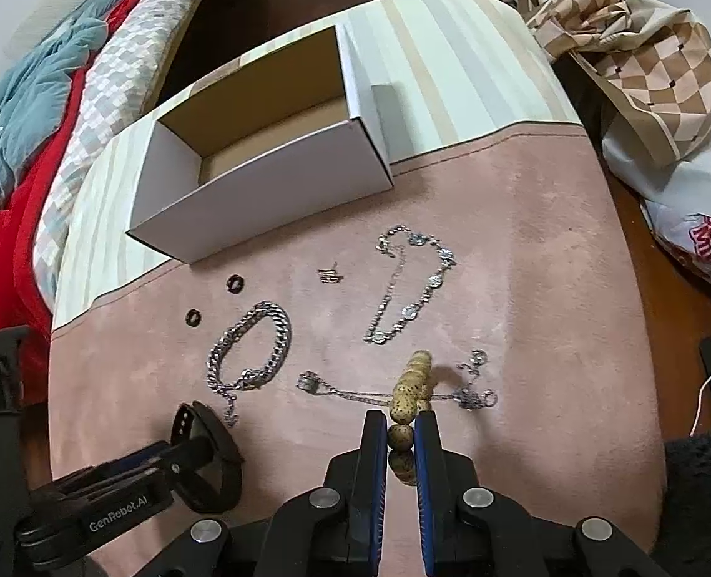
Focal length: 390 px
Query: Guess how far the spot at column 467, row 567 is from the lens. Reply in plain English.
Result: The spot at column 467, row 567 sits about 2.1 inches away.
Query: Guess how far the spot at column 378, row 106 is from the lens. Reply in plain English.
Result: The spot at column 378, row 106 sits about 11.2 inches away.
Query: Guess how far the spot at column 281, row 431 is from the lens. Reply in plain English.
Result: The spot at column 281, row 431 sits about 8.8 inches away.
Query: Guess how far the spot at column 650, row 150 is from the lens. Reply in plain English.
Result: The spot at column 650, row 150 sits about 16.6 inches away.
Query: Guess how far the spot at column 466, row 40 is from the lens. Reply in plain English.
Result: The spot at column 466, row 40 sits about 11.0 inches away.
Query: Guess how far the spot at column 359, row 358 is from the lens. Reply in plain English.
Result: The spot at column 359, row 358 sits about 8.7 inches away.
